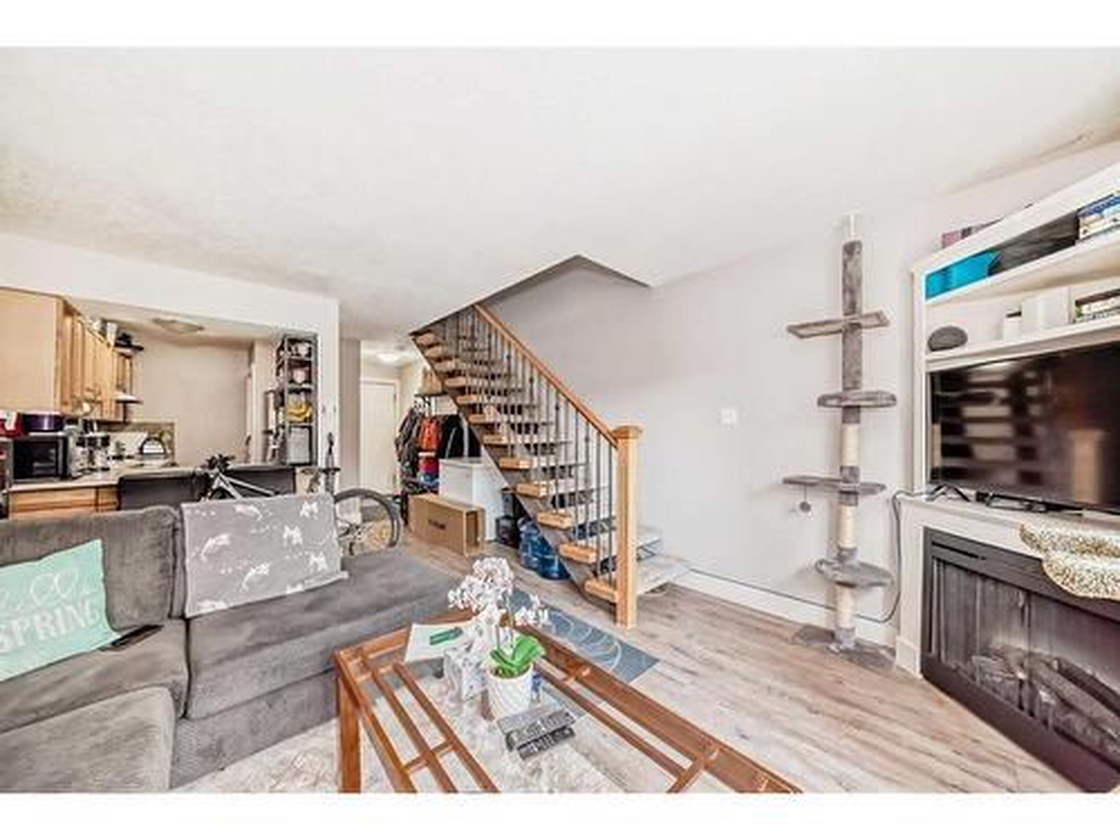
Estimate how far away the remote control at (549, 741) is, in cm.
105.3
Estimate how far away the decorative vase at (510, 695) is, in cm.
113.9
